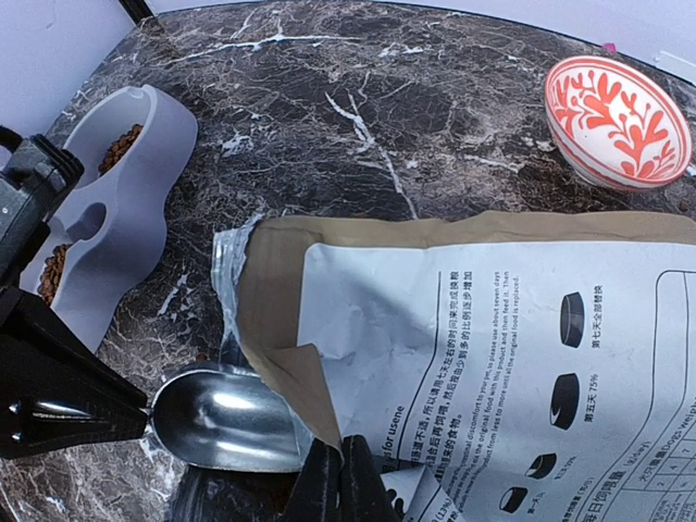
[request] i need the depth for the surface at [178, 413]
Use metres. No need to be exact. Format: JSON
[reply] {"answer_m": 0.17}
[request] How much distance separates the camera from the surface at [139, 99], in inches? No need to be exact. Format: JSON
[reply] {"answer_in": 13}
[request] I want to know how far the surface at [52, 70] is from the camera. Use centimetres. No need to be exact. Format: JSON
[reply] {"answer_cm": 43}
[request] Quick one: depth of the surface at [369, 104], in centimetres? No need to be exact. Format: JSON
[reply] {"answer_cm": 30}
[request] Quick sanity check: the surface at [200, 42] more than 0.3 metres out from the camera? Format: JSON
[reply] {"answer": true}
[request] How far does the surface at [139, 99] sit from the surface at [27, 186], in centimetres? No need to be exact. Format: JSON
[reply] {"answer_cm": 30}
